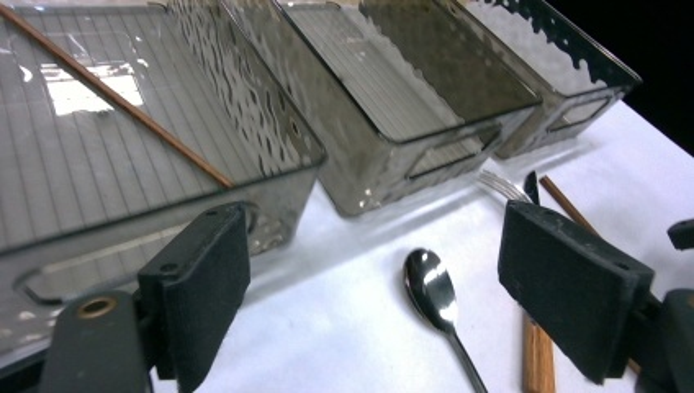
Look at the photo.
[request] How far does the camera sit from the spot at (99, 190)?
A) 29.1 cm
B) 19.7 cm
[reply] B
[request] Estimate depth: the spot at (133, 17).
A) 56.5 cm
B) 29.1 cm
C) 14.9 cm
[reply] B
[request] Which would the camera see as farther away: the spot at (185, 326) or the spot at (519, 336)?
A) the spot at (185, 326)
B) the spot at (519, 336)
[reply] B
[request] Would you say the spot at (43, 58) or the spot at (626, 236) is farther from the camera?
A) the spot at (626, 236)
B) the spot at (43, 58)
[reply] A
